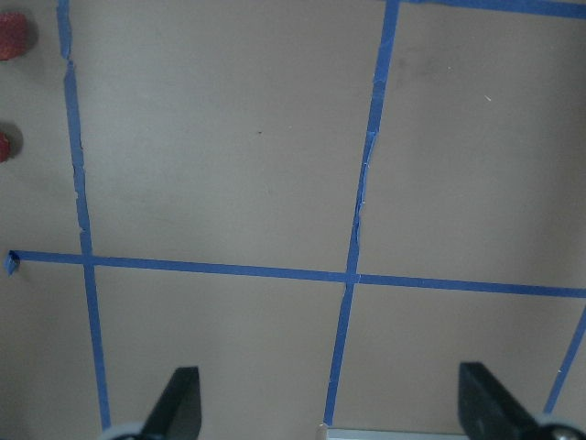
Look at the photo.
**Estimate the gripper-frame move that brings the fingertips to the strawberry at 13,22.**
216 millimeters to the left, 185 millimeters up, 160 millimeters forward

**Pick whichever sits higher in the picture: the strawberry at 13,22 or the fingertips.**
the strawberry at 13,22

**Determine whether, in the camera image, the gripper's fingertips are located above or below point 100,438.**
above

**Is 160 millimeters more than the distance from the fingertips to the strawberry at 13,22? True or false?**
false

